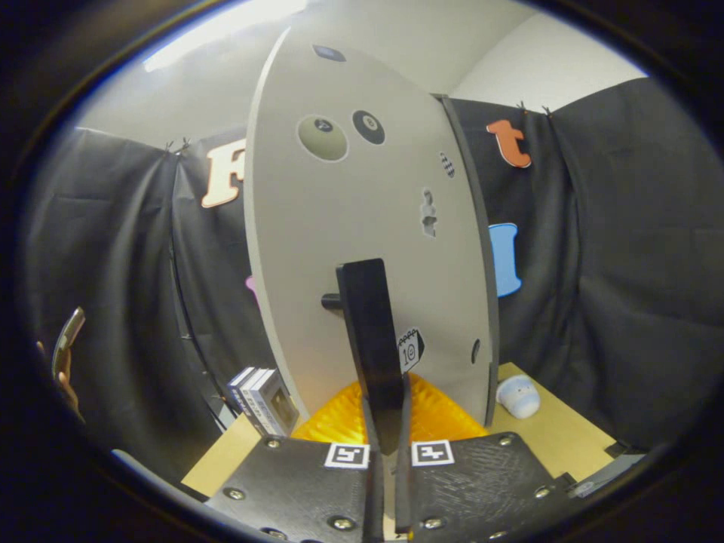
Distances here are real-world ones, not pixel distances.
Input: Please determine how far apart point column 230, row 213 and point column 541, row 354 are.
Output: 106.6 cm
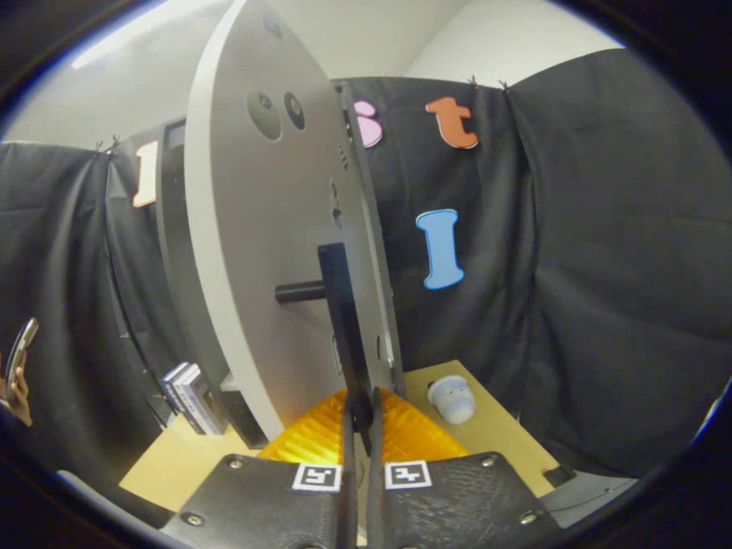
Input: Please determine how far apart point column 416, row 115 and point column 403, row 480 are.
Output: 79.4 cm
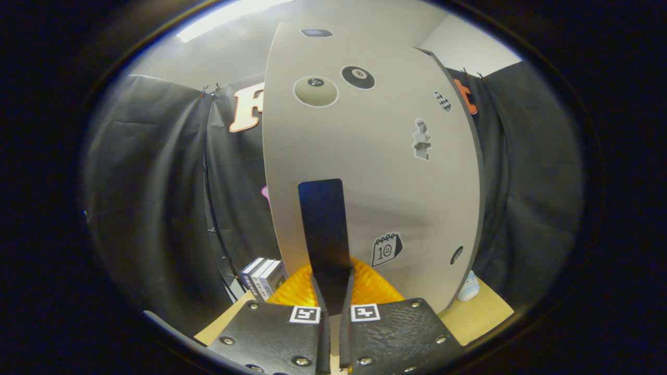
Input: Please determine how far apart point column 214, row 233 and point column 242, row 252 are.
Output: 15.5 cm
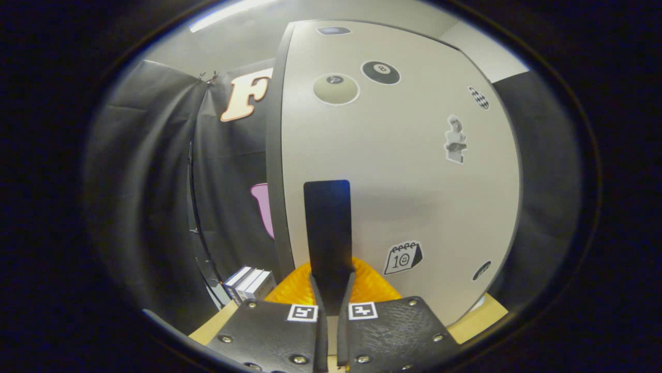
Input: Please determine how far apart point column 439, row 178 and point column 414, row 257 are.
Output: 8.8 cm
